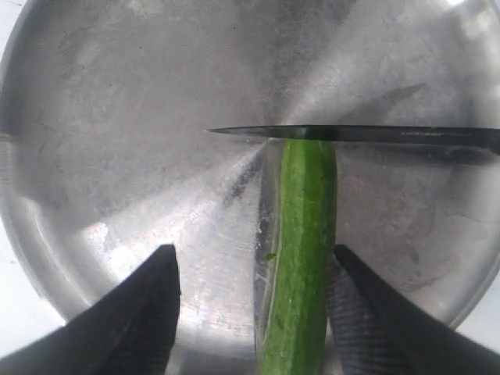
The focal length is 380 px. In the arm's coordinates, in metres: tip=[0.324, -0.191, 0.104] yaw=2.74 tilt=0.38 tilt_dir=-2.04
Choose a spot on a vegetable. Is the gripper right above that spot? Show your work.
Vegetable: at (301, 258)
Spot straight below the gripper: (247, 234)
Offset right in the picture ≈ 0.021 m
Offset up in the picture ≈ -0.004 m
Picture right, in the arm's axes = (cos(yaw), sin(yaw)) = (cos(2.74), sin(2.74)) = (-0.920, 0.391)
Picture up, in the arm's axes = (-sin(yaw), cos(yaw)) = (-0.391, -0.920)
Move = offset right · picture right + offset up · picture up = 0.021 · (-0.920, 0.391) + (-0.004) · (-0.391, -0.920) = (-0.018, 0.012) m
New position = tip + move = (0.324, -0.191) + (-0.018, 0.012) = (0.306, -0.179) m
Length of the move = √((-0.018)² + 0.012²) = 0.022 m
Lined up (within 0.02 m)? 0.022 ≥ 0.02, so no
